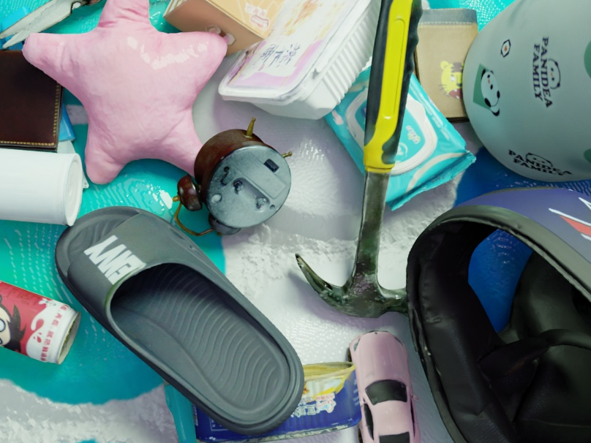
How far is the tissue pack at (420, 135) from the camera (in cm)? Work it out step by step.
Edge pixels: (360, 71), (447, 181)
Physical size parallel to the image plane ~ 13.4 cm
Apparent size = sqrt((447 - 360)**2 + (181 - 71)**2) = 140 px
Focal length ~ 670 px
Depth = focal length * physical size / apparent size = 670 * 13.4 / 140 = 64.1 cm
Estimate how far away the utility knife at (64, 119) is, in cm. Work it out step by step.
Edge pixels: (16, 11), (84, 188)
Physical size parallel to the image plane ~ 18.6 cm
Apparent size = sqrt((84 - 16)**2 + (188 - 11)**2) = 190 px
Depth = focal length * physical size / apparent size = 670 * 18.6 / 190 = 65.6 cm
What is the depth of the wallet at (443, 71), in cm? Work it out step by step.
Edge pixels: (466, 8), (451, 121)
Physical size parallel to the image plane ~ 11.5 cm
Apparent size = sqrt((466 - 451)**2 + (121 - 8)**2) = 114 px
Depth = focal length * physical size / apparent size = 670 * 11.5 / 114 = 67.6 cm
